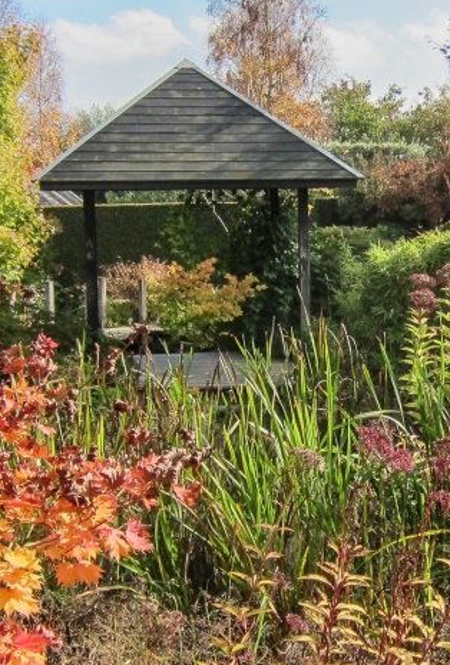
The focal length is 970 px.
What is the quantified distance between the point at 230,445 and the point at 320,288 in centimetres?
1048

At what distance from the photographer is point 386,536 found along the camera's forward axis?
11.7ft

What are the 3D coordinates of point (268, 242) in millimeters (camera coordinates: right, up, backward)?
(566, 1156, -12533)

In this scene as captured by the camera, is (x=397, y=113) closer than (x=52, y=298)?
No

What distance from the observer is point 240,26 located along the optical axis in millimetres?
28863

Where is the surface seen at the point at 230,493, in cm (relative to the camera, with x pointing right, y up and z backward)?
(2, -66, -393)

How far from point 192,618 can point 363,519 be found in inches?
28.5

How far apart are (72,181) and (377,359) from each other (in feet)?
11.4

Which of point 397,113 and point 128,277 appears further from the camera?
point 397,113

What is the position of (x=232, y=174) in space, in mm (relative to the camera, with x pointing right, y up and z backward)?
(77, 1524, -9367)

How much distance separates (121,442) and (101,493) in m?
2.03

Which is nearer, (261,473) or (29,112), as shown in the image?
(261,473)

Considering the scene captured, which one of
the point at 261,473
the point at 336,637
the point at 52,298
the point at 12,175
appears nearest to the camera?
the point at 336,637

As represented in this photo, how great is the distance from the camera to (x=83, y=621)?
3555 millimetres

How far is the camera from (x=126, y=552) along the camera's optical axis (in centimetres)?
242

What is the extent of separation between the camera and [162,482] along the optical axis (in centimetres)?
256

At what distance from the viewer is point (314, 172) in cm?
943

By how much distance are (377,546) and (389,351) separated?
3.78 metres

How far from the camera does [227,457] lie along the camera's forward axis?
14.1 feet

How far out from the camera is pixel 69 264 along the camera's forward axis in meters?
18.8

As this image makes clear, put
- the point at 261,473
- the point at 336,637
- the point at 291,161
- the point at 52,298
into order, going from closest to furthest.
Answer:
1. the point at 336,637
2. the point at 261,473
3. the point at 291,161
4. the point at 52,298

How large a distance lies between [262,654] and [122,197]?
90.1 feet

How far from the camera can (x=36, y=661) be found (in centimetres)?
202
